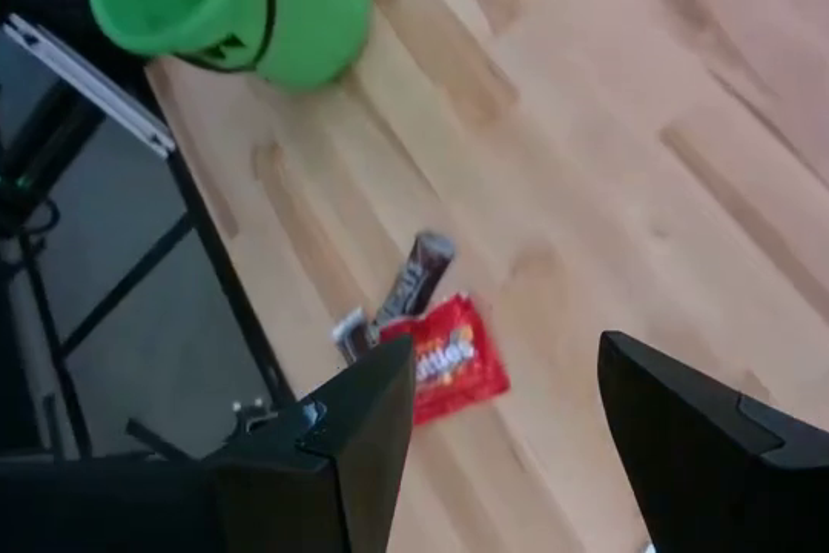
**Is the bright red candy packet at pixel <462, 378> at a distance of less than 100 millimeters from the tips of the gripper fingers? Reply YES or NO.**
NO

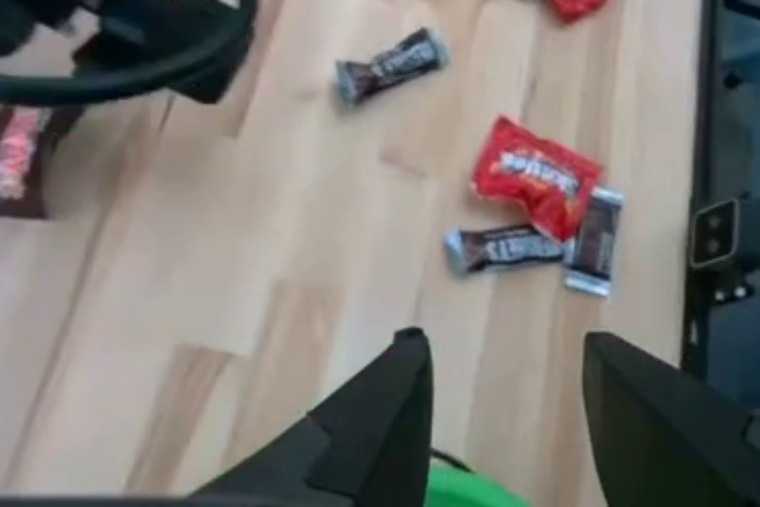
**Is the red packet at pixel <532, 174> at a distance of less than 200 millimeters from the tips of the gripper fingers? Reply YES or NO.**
NO

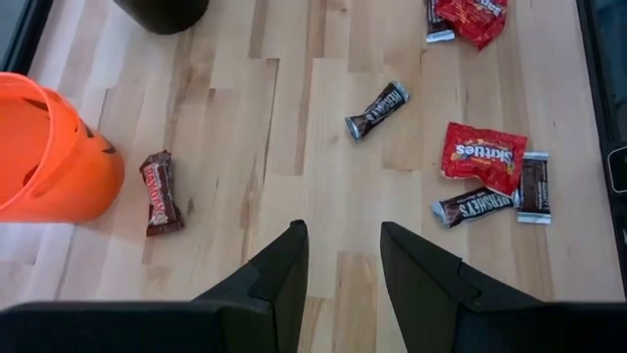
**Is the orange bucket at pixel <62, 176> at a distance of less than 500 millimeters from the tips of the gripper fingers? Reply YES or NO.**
YES

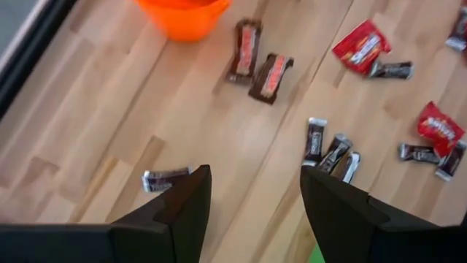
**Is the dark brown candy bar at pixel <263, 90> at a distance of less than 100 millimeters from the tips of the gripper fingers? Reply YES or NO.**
NO

